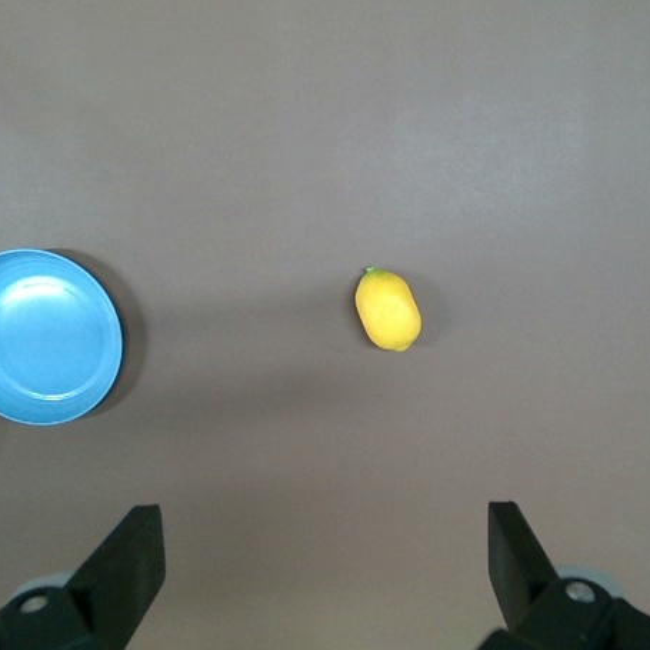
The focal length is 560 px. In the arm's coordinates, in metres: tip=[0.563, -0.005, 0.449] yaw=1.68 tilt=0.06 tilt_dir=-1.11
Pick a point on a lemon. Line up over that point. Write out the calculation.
Lemon: pixel (386, 307)
Going straight down, the gripper lands at: (371, 314)
Error right in the picture ≈ 0.015 m
Error up in the picture ≈ 0.007 m
Picture right, in the arm's axes = (cos(yaw), sin(yaw)) = (cos(1.68), sin(1.68)) = (-0.109, 0.994)
Picture up, in the arm's axes = (-sin(yaw), cos(yaw)) = (-0.994, -0.109)
Move = error right * picture right + error up * picture up = 0.015 * (-0.109, 0.994) + 0.007 * (-0.994, -0.109) = (-0.009, 0.014) m
New position = tip + move = (0.563, -0.005) + (-0.009, 0.014) = (0.554, 0.009) m
Length of the move = sqrt((-0.009)^2 + 0.014^2) = 0.017 m
Lined up already (within 0.02 m)? 0.017 < 0.02, so yes
